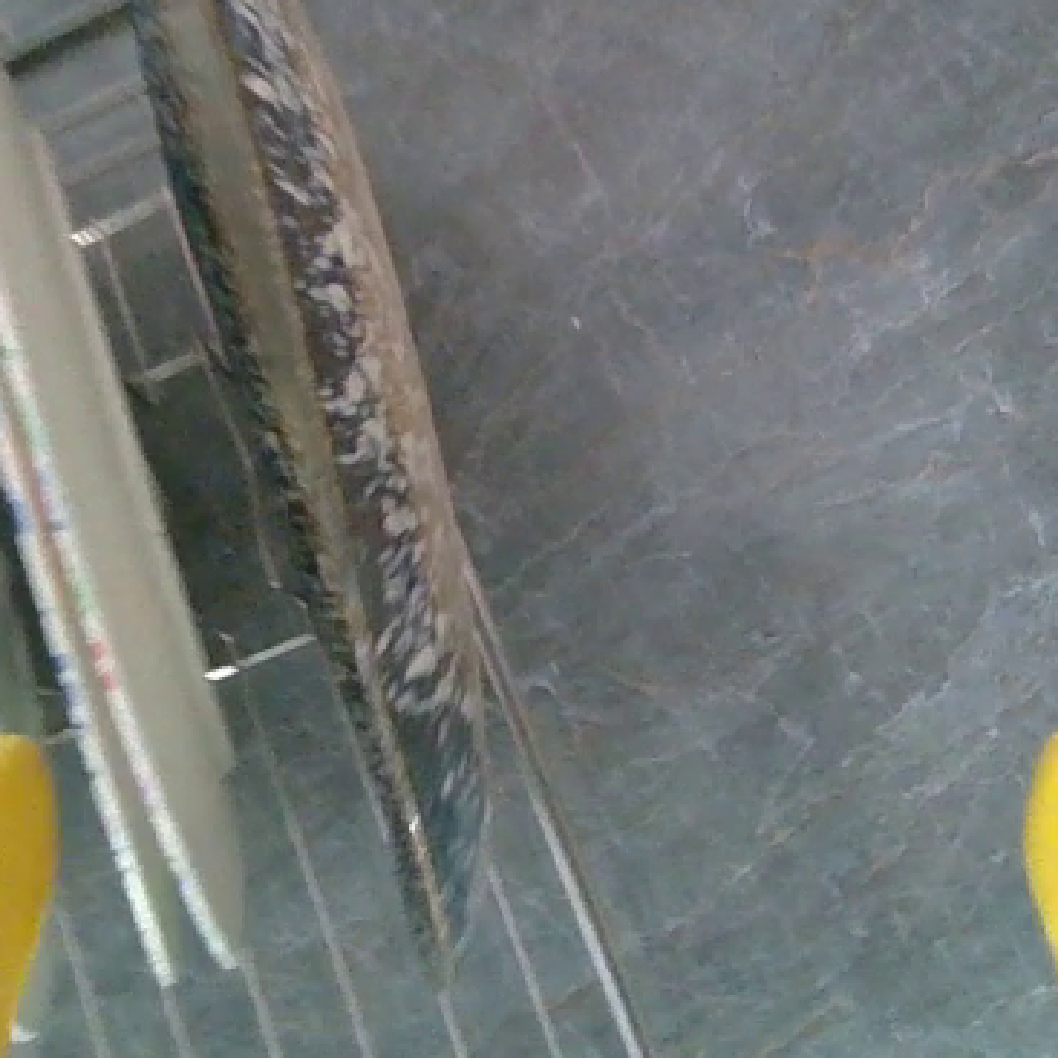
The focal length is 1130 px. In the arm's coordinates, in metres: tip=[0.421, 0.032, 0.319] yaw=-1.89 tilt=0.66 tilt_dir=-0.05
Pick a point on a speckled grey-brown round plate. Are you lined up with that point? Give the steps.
Speckled grey-brown round plate: at (272, 191)
Spot straight below the gripper: (721, 622)
Offset right in the picture ≈ -0.040 m
Offset up in the picture ≈ 0.065 m
Picture right, in the arm's axes = (cos(yaw), sin(yaw)) = (cos(-1.89), sin(-1.89)) = (-0.314, -0.949)
Picture up, in the arm's axes = (-sin(yaw), cos(yaw)) = (0.949, -0.314)
Move = offset right × picture right + offset up × picture up = -0.040 × (-0.314, -0.949) + 0.065 × (0.949, -0.314) = (0.074, 0.018) m
New position = tip + move = (0.421, 0.032) + (0.074, 0.018) = (0.495, 0.050) m
Distance to move = √(0.074² + 0.018²) = 0.076 m
Lined up (within 0.02 m)? 0.076 ≥ 0.02, so no
